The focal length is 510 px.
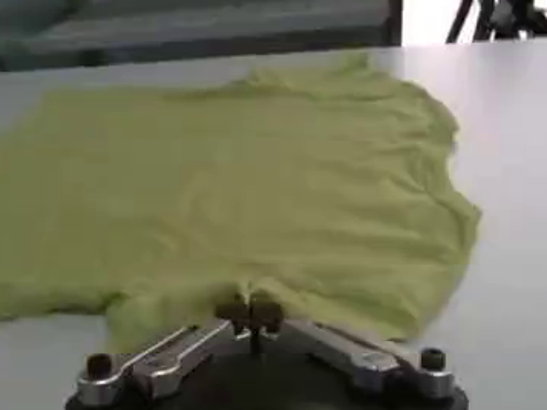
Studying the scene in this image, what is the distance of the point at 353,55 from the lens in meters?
0.668

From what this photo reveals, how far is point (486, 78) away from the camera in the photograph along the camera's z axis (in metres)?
0.561

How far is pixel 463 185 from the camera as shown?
404mm

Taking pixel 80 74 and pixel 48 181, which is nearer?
pixel 48 181

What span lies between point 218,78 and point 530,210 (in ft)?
1.396

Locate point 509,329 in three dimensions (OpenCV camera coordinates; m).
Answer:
(0.129, 0.069, 0.287)

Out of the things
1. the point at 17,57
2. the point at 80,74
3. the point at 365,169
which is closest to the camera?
the point at 365,169

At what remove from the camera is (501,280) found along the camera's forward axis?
31.7 cm

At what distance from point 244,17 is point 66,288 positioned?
94.6 cm

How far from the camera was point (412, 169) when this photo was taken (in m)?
0.427

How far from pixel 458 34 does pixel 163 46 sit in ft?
2.717

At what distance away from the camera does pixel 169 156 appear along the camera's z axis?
1.643 feet

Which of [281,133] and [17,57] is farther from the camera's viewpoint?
[17,57]

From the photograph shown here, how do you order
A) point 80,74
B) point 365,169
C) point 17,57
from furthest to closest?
1. point 17,57
2. point 80,74
3. point 365,169

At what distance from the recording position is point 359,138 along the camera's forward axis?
48.2 cm

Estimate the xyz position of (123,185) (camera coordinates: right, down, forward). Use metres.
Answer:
(-0.140, -0.018, 0.464)

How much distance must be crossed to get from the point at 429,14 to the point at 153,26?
756 millimetres

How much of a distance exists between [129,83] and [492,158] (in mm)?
482

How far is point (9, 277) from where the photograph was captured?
1.190 ft

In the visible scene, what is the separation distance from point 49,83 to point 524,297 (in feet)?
2.273

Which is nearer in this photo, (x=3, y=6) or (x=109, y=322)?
(x=109, y=322)

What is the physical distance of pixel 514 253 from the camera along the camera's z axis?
1.104 feet

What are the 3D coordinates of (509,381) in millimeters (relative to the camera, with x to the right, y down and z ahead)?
(117, 88, 261)
